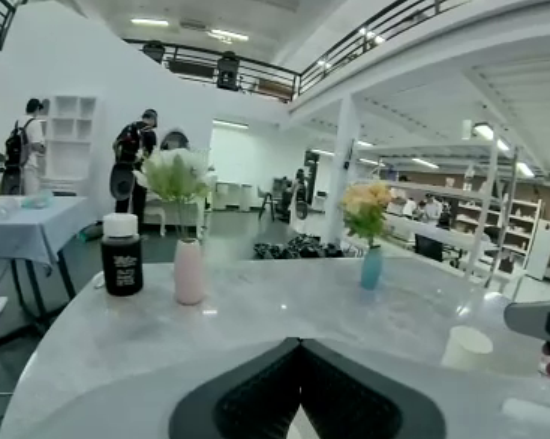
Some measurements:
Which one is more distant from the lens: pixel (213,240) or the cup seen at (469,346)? Farther: pixel (213,240)
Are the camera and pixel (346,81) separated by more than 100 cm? yep
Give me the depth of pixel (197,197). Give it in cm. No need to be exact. It's roughly 46 cm from the lens.
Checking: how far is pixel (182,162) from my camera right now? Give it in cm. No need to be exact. 37 cm or so.
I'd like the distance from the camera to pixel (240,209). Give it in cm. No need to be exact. I'd say 553 cm.
